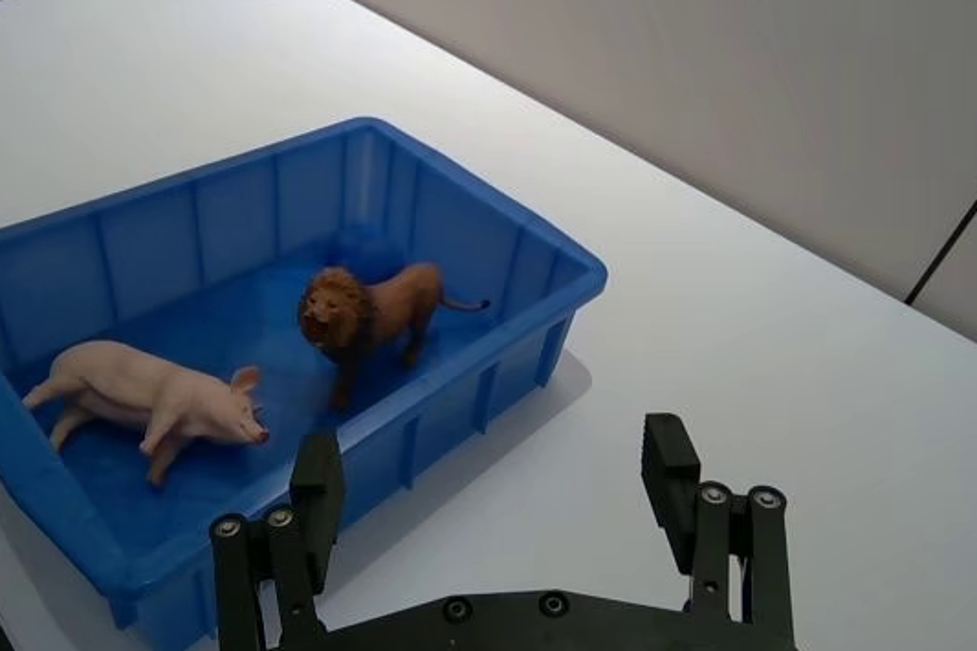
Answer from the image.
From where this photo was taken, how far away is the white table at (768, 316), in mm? Looking through the camera, the white table at (768, 316) is about 452 mm away.
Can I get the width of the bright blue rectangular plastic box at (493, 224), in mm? From the image, the width of the bright blue rectangular plastic box at (493, 224) is estimated at 180 mm.
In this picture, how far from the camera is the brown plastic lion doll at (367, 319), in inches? The brown plastic lion doll at (367, 319) appears at a camera distance of 12.5 in.
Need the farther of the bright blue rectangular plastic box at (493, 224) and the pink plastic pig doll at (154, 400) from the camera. Between the bright blue rectangular plastic box at (493, 224) and the pink plastic pig doll at (154, 400), the greater distance from the camera belongs to the bright blue rectangular plastic box.
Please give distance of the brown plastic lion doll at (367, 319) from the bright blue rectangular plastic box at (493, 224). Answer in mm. The estimated distance from the bright blue rectangular plastic box at (493, 224) to the brown plastic lion doll at (367, 319) is 93 mm.
